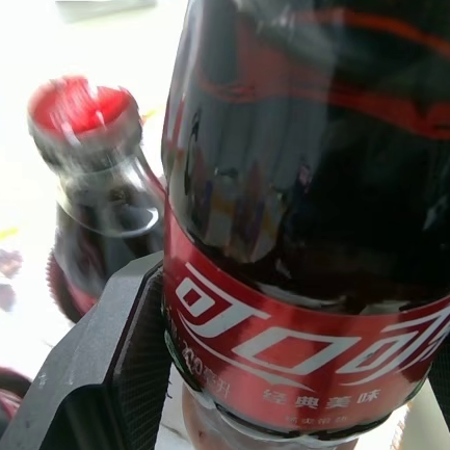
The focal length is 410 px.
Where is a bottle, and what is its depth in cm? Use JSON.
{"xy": [84, 125], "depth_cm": 10.2}
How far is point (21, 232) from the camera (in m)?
0.173
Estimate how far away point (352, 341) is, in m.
0.056
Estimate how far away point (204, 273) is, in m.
0.059
